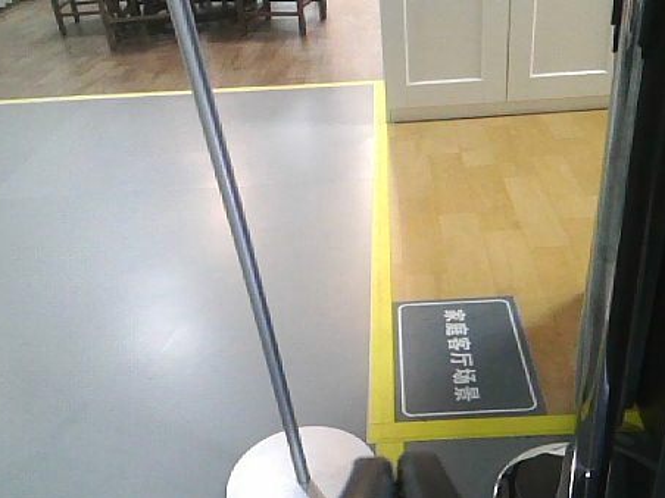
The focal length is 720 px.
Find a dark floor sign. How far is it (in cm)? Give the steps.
Position in the image: (468, 359)
Edges: (397, 362), (527, 355)
Size in the image = √((527 − 397)² + (362 − 355)²) = 130 px
True size ≈ 29.0 cm
Distance = focal length × true size ÷ size in the image = 720 × 29.0 ÷ 130 = 160.6 cm
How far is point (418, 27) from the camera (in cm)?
274.5
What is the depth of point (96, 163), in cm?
271.4
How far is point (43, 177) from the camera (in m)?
2.64
